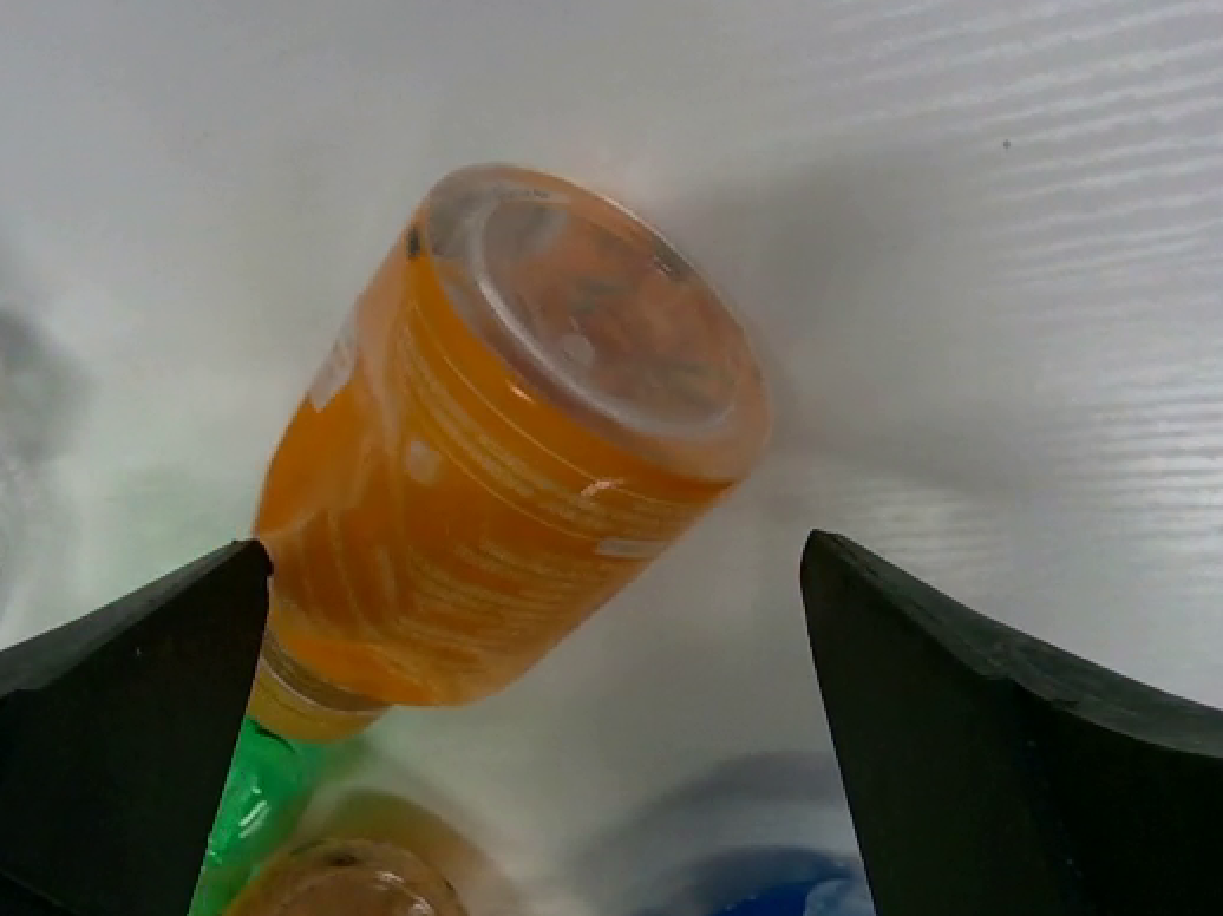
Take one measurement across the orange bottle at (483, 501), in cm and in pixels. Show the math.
Actual size ≈ 5.5 cm
Edges: (333, 352), (591, 609)
Apparent size = √((591 - 333)² + (609 - 352)²) = 364 px
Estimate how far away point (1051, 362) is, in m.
0.15
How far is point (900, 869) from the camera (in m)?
0.11
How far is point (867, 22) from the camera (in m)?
0.14
